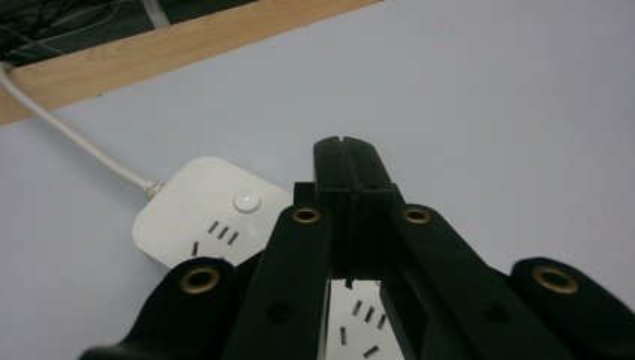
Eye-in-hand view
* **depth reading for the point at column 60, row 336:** 0.166 metres
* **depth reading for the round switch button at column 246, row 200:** 0.182 metres
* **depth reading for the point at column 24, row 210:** 0.203 metres
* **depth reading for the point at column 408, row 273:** 0.067 metres
